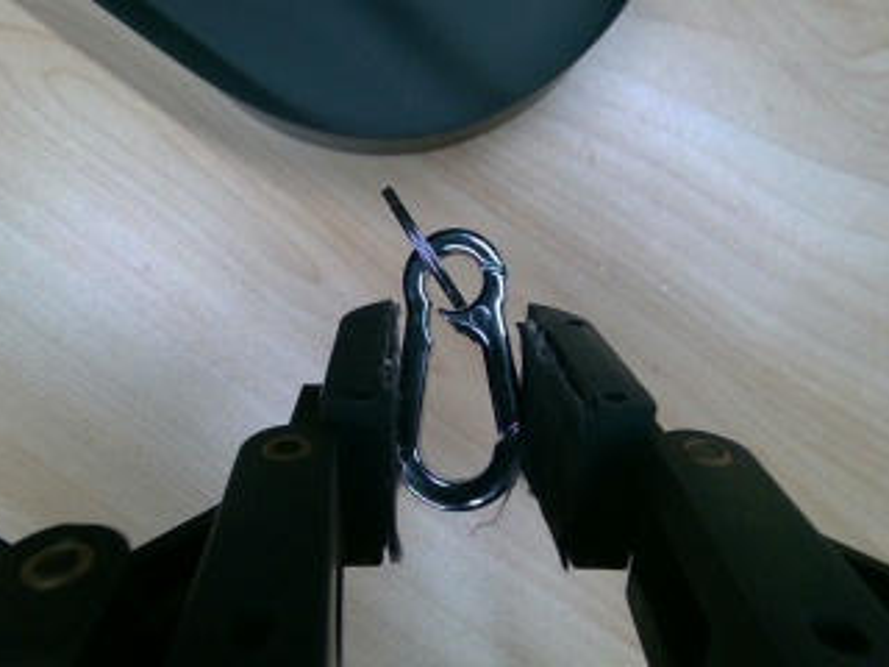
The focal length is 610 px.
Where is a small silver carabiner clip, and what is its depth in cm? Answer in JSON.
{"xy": [479, 318], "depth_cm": 10.7}
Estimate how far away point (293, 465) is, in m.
0.070
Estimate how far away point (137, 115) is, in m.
0.186
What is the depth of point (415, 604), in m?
0.207
